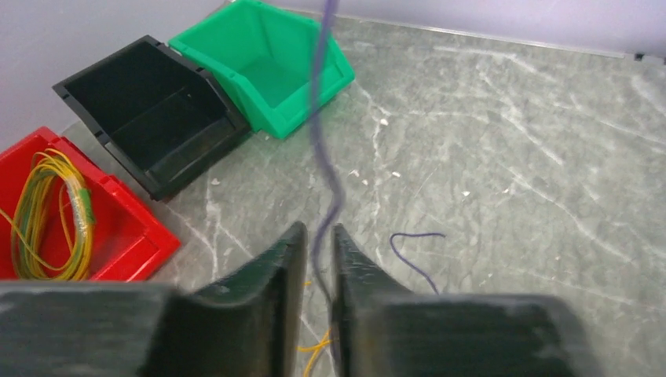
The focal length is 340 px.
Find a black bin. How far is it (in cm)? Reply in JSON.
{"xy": [155, 109], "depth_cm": 44.1}
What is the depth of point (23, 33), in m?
0.38
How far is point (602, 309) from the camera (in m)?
0.24
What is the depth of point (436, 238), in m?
0.29
